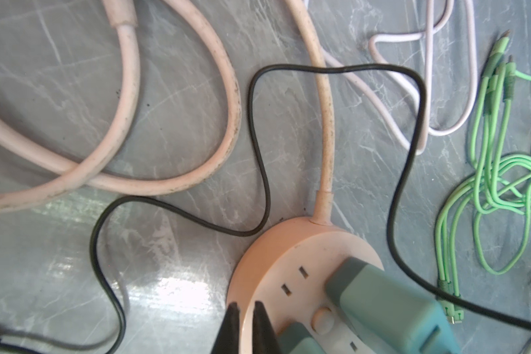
1. Out of the round pale-pink plastic socket hub located at (263, 268) and the teal plug located at (385, 303), which is closer to the end effector?
round pale-pink plastic socket hub
